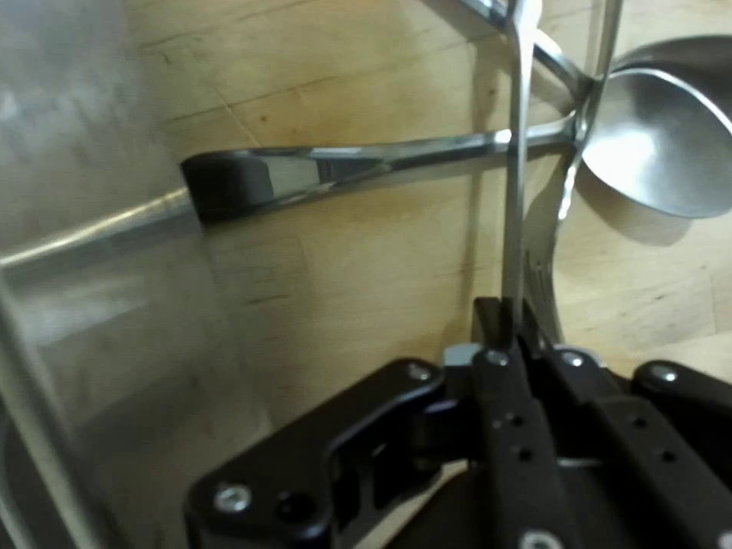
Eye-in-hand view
Where along the depth axis is the fork at column 544, row 282, counting from the camera?
A) 2.2 inches
B) 3.3 inches
C) 7.5 inches
D) 5.0 inches
-> C)
Where along the depth axis is the spot at column 251, row 290, counting from the camera?
A) 15.1 inches
B) 28.6 inches
C) 54.2 inches
D) 8.0 inches
-> D)
Where along the depth axis is the flat metal knife at column 518, row 153, counting from the camera?
A) 3.6 inches
B) 6.4 inches
-> B)
Where along the depth axis is the spot at column 582, row 117, counting from the camera?
A) 3.7 inches
B) 2.1 inches
C) 6.6 inches
-> C)
